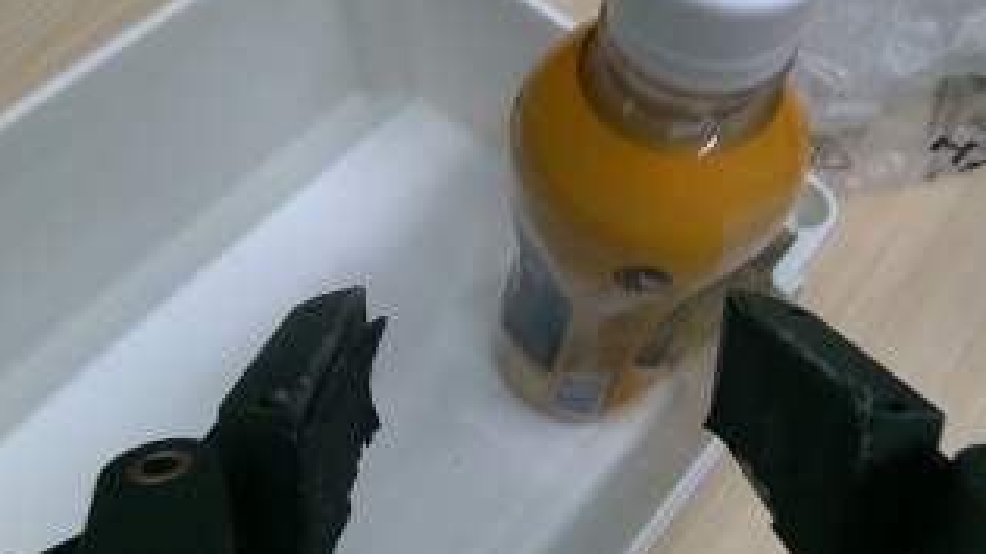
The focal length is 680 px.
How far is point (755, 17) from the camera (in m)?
0.092
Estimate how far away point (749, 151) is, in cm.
11.6
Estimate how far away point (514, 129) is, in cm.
12.9
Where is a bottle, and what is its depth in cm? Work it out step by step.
Location: (658, 142)
Edge pixels: (511, 148), (800, 183)
Size in pixels = sqrt((800 - 511)^2 + (183 - 148)^2) = 291 px
True size ≈ 5.3 cm
Distance from the camera = focal length * true size / size in pixels = 680 * 5.3 / 291 = 12.4 cm
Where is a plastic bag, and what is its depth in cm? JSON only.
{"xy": [975, 54], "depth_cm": 25.5}
